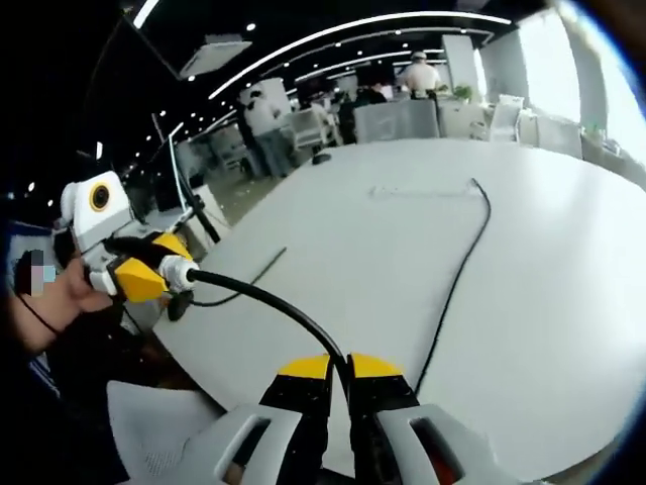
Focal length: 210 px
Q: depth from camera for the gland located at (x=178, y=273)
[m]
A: 0.11 meters
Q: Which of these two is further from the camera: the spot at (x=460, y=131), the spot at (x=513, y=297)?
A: the spot at (x=460, y=131)
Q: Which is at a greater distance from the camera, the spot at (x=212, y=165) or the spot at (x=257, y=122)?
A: the spot at (x=212, y=165)
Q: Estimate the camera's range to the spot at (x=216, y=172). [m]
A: 4.40 meters
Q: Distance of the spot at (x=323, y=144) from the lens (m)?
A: 2.68 meters
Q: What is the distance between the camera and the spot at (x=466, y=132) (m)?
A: 2.21 meters
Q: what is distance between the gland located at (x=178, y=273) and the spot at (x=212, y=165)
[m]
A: 5.61 meters
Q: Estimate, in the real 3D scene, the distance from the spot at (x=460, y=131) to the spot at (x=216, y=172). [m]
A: 5.10 meters
